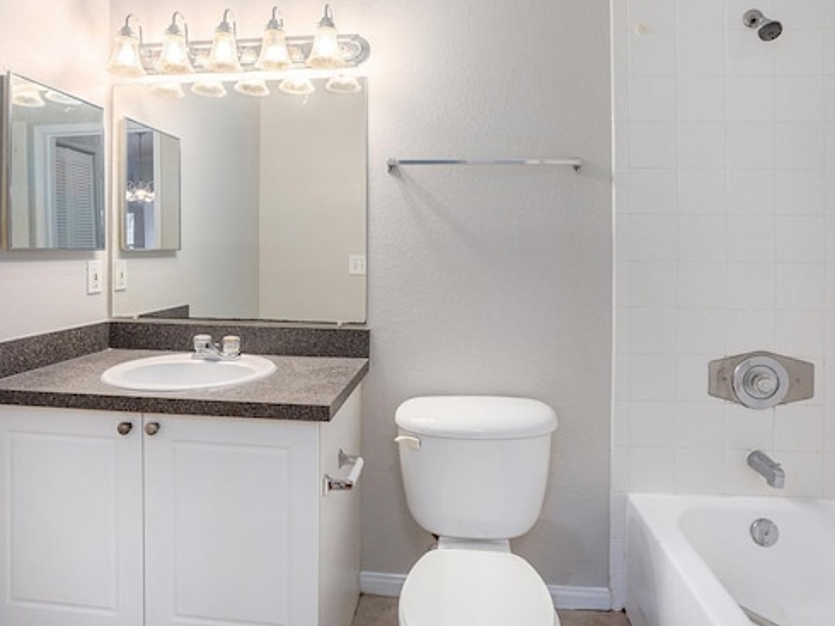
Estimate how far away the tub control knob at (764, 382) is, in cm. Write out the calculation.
Edge pixels: (731, 382), (789, 382)
Physical size ≈ 18.1 cm
Apparent size = 789 − 731 = 58 px
Focal length ≈ 540 px
Depth = focal length × physical size / apparent size = 540 × 18.1 / 58 = 168.5 cm
